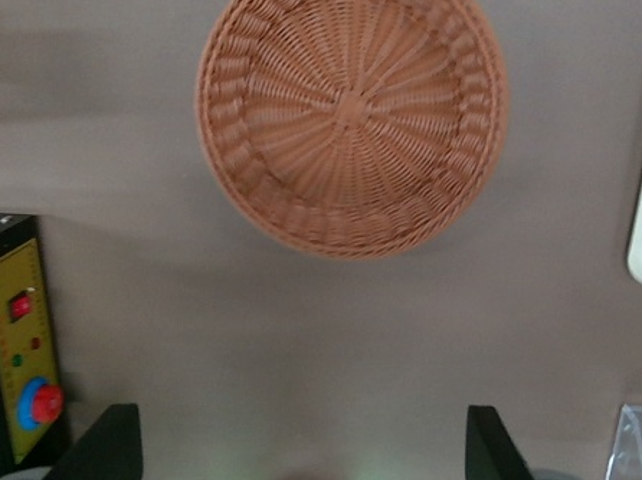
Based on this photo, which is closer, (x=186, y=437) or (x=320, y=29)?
(x=320, y=29)

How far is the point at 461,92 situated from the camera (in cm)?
54.4

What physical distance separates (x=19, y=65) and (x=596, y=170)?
0.610 metres

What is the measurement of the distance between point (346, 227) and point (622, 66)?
323 millimetres

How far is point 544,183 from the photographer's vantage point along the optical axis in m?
0.585

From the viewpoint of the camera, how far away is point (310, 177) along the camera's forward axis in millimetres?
592

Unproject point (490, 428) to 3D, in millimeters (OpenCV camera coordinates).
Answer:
(40, 45, 130)

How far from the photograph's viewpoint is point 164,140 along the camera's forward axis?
0.600 m

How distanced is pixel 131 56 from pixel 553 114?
1.426ft

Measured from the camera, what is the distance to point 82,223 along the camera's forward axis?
638 mm

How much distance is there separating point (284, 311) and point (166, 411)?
0.211 meters

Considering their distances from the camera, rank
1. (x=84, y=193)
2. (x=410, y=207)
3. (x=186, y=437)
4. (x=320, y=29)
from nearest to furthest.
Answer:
(x=320, y=29) → (x=410, y=207) → (x=84, y=193) → (x=186, y=437)

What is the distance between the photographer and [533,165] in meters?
0.580

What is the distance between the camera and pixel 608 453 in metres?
0.692

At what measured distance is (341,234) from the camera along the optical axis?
58.5 centimetres

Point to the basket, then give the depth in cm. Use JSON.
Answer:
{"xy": [353, 98], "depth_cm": 55.9}

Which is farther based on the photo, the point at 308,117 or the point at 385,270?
the point at 385,270

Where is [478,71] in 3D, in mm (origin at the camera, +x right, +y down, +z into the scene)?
(149, -159, 515)
